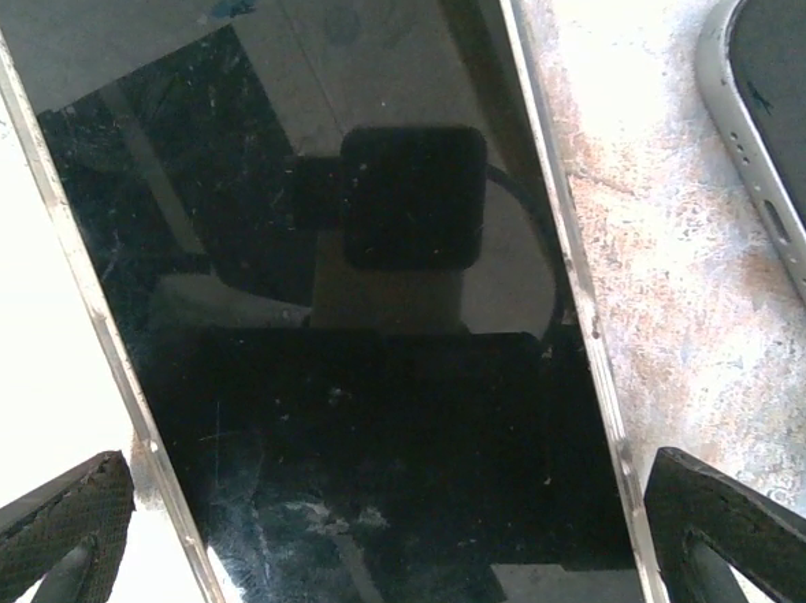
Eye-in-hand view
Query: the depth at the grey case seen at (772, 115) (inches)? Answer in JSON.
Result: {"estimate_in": 3.2}
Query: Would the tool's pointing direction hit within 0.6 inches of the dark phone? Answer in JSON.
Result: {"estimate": false}
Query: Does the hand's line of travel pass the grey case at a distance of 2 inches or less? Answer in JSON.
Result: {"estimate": false}
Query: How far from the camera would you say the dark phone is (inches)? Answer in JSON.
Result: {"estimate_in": 3.2}
